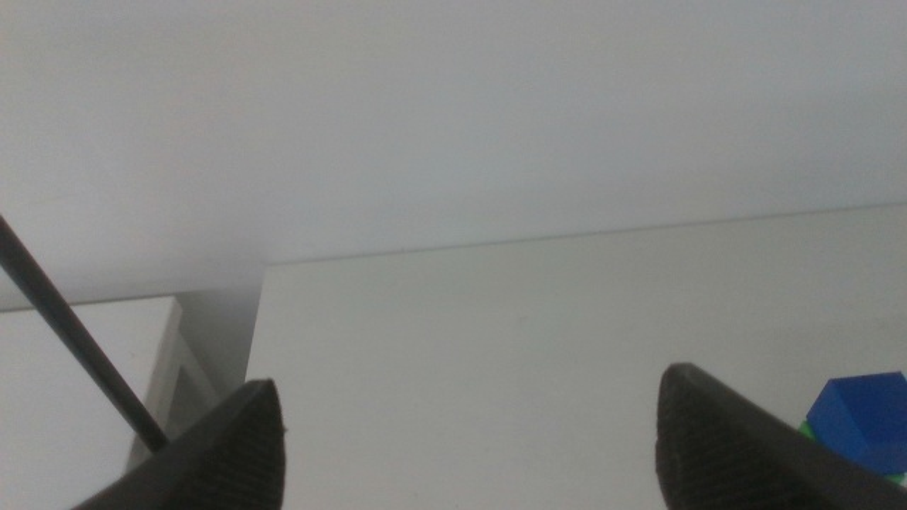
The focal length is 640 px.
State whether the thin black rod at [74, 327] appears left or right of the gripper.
Left.
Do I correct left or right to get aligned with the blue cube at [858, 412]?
My answer: right.
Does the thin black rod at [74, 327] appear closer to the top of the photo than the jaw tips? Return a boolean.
True.
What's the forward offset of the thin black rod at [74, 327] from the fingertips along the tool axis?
Still 0.297 metres.
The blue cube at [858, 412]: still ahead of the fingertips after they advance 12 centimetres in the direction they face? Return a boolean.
true
